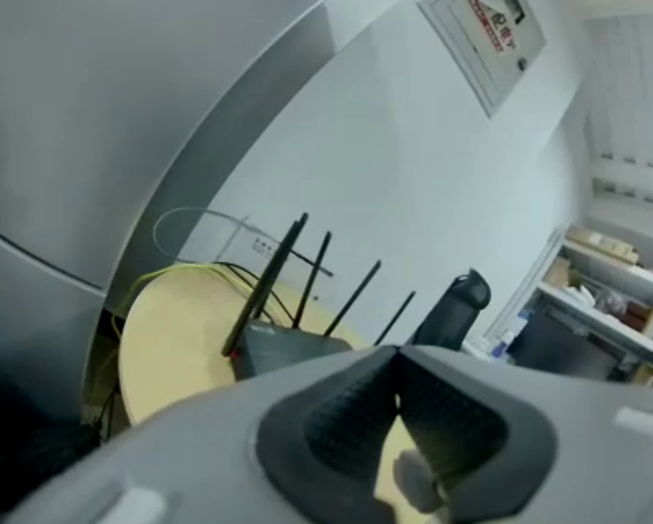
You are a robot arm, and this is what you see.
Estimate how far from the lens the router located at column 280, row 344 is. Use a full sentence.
The distance from the camera to the router located at column 280, row 344 is 36.5 cm.
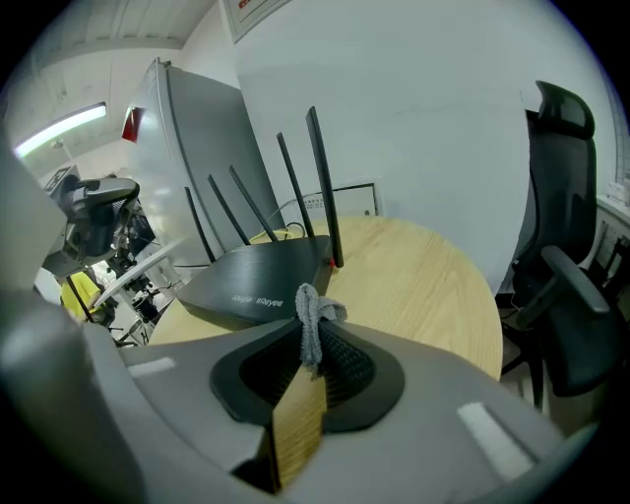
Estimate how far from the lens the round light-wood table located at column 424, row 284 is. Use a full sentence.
The distance from the camera to the round light-wood table located at column 424, row 284 is 14.4 cm.
